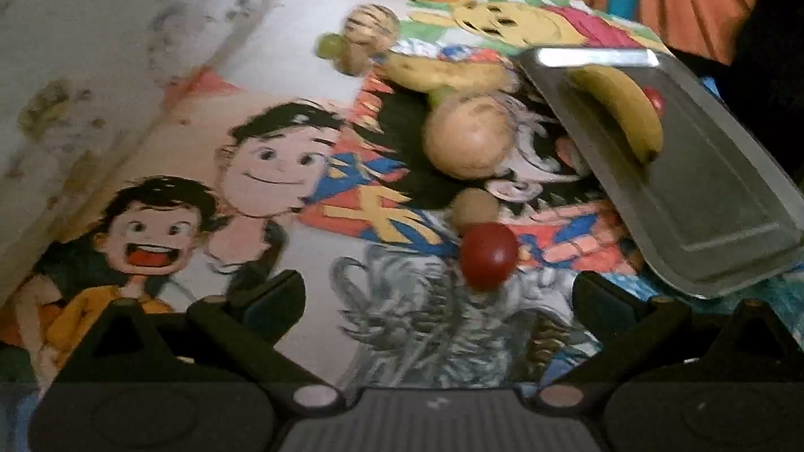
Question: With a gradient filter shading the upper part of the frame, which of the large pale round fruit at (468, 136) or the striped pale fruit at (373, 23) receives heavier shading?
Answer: The striped pale fruit.

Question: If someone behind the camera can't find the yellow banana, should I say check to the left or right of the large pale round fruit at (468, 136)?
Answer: Right.

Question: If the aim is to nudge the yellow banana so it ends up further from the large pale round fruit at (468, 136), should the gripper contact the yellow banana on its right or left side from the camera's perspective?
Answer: Left.

